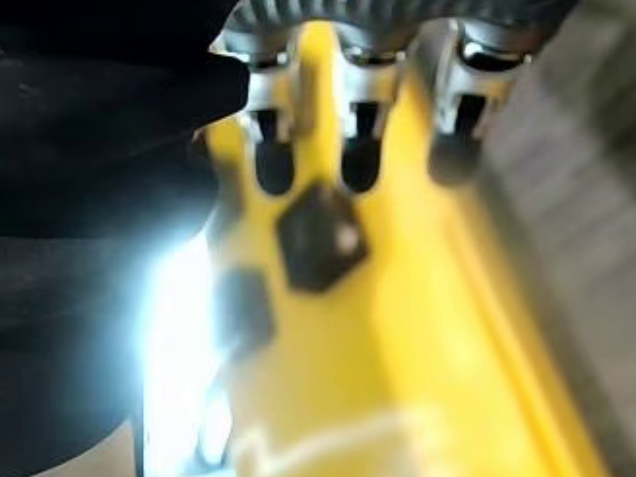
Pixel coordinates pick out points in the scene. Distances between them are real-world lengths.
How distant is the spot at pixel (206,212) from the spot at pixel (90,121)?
Approx. 0.021 m

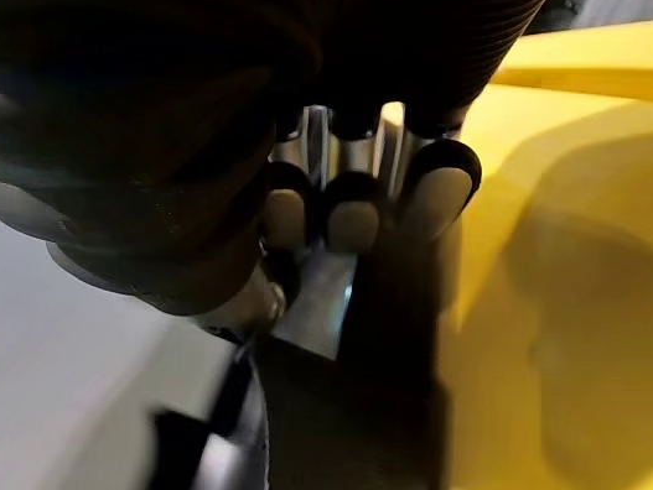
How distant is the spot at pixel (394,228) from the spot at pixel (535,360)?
Approx. 0.055 m

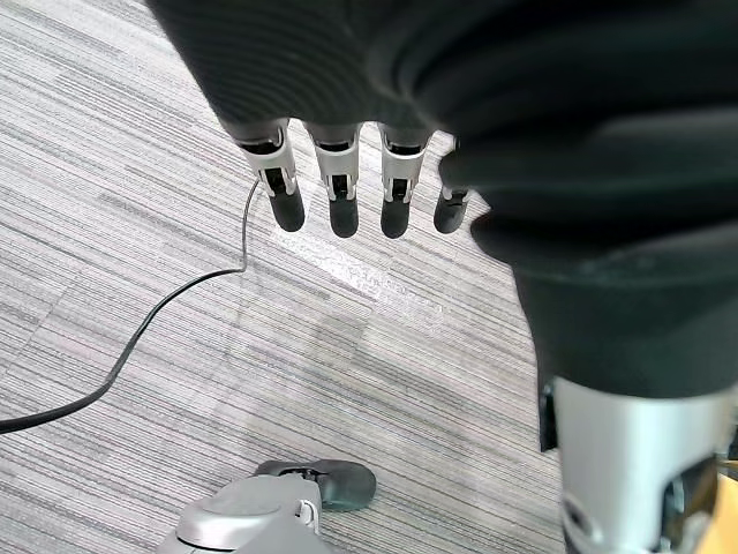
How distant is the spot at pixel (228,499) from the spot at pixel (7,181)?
Approx. 0.667 m

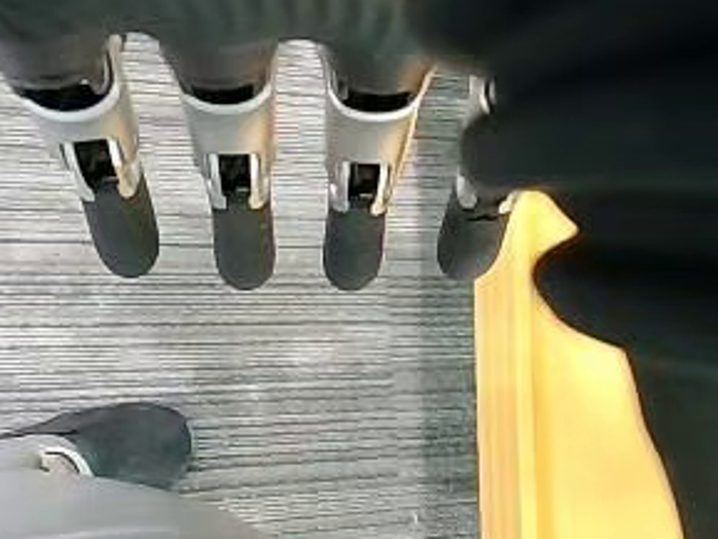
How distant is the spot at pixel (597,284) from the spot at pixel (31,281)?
Approx. 0.539 m

